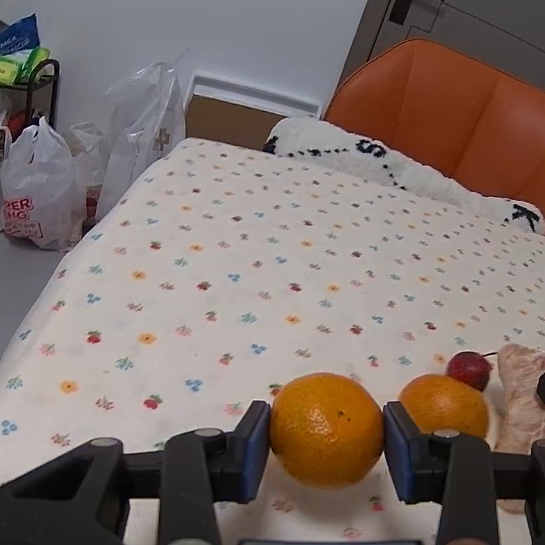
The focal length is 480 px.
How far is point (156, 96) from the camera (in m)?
1.292
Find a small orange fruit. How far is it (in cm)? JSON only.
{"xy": [325, 422], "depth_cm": 13.6}
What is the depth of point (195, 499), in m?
0.075
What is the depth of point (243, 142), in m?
1.553
